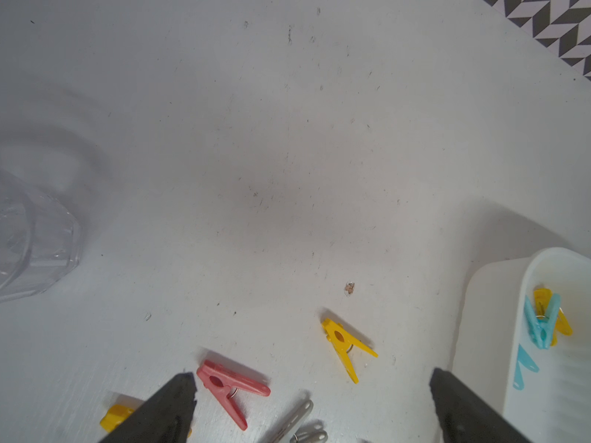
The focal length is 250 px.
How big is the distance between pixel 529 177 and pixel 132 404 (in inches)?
18.50

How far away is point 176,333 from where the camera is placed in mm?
187

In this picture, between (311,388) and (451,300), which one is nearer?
(311,388)

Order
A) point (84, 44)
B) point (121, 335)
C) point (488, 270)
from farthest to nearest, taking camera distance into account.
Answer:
point (488, 270) → point (84, 44) → point (121, 335)

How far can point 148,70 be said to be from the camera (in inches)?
8.24

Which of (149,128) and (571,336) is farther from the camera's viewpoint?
(571,336)

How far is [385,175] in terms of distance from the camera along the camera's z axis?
0.853 ft

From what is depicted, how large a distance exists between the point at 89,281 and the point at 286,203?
162 mm

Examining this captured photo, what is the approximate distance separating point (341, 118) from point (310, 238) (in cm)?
12.0

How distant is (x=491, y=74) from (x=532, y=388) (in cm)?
34.9

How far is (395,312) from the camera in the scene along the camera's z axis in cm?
24.0

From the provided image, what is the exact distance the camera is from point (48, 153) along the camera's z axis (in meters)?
0.180

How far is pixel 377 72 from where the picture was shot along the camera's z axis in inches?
10.92

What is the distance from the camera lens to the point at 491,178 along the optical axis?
30.2cm

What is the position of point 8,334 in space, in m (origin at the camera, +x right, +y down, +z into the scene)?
(-0.195, 0.072, 0.159)

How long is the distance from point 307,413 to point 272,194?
172mm

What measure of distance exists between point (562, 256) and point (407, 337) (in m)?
0.149

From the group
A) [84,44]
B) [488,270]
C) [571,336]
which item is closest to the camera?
[84,44]

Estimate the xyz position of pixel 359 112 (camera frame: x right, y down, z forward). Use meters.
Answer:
(0.067, -0.106, 0.263)

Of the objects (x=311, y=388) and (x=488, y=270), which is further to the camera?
(x=488, y=270)

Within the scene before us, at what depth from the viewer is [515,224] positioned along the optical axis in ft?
0.988

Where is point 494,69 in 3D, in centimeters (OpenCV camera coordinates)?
(25.4, -18.3, 33.1)

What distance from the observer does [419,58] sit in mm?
297
